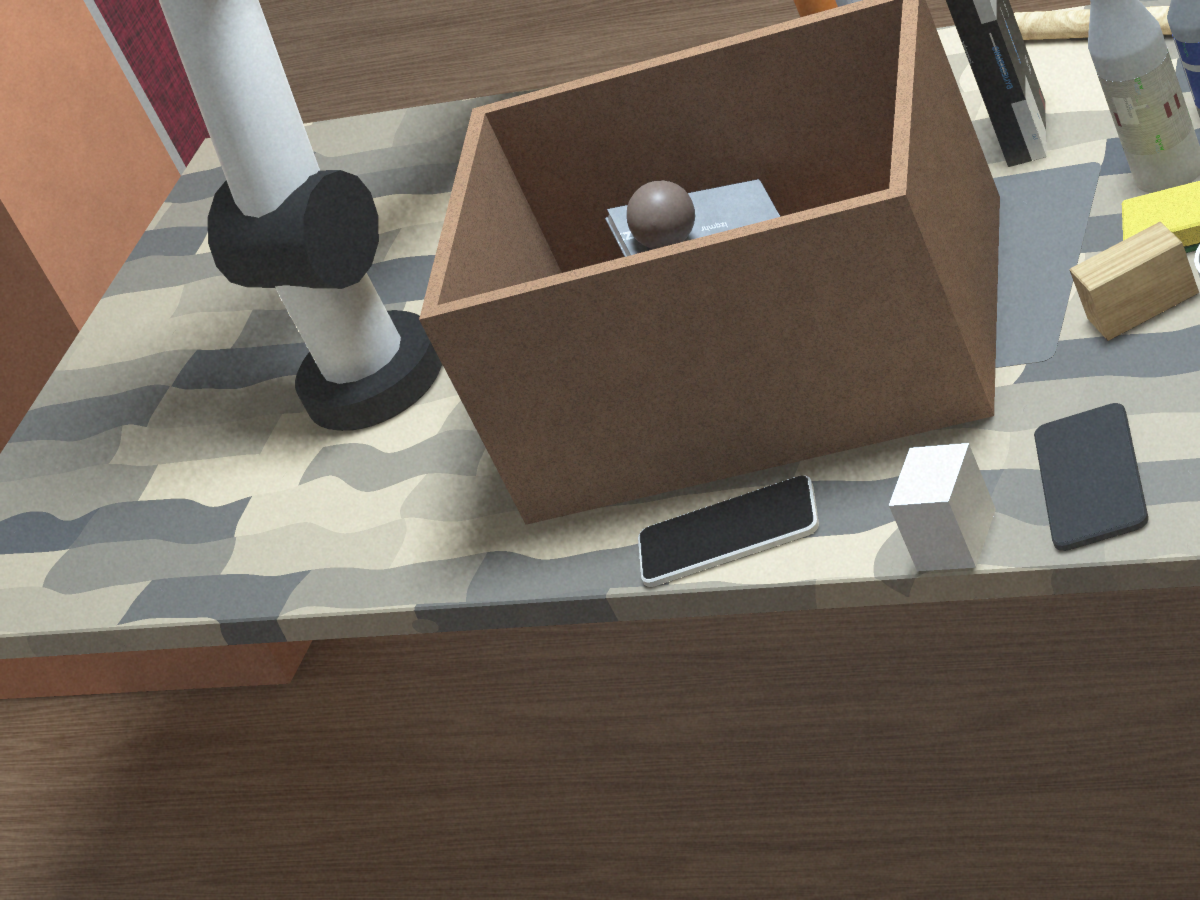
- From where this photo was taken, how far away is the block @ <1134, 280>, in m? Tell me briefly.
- Looks like 2.54 m.
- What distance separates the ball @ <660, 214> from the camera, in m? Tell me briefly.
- Somewhere near 2.64 m.
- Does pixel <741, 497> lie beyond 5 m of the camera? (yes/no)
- No
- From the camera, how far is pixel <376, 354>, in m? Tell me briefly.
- Roughly 2.86 m from the viewpoint.
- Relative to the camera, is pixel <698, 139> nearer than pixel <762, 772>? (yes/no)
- Yes
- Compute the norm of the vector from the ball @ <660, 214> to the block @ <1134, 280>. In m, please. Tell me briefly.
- About 0.39 m apart.
